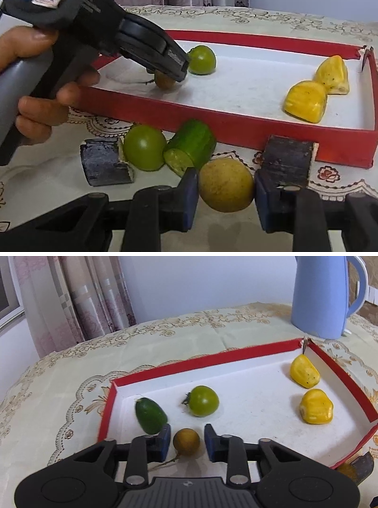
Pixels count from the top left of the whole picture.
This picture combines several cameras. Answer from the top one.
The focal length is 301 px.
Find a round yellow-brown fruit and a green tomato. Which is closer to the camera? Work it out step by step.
Round yellow-brown fruit: at (226, 185), depth ≈ 12.7 cm
Green tomato: at (143, 147), depth ≈ 21.3 cm
Comparison: 12.7 < 21.3
Answer: round yellow-brown fruit
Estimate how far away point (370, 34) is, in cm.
51.5
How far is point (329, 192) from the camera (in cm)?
19.8
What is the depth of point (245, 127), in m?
0.23
